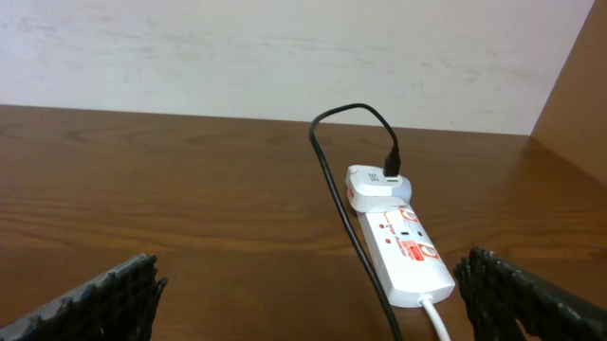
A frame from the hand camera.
Sideways adjustment for the white adapter at pixel (374,185)? Answer: right 8.1 centimeters
The socket at pixel (403,248) sits on which side of the fingers, left or right? Answer: right
Along the approach vector, what's the offset from the TCP to the socket at pixel (403,248)? Answer: 17.2 centimeters
After a 51 centimeters push forward along its pointing axis, is the end effector still shy of the white adapter at pixel (374,185)? Answer: no
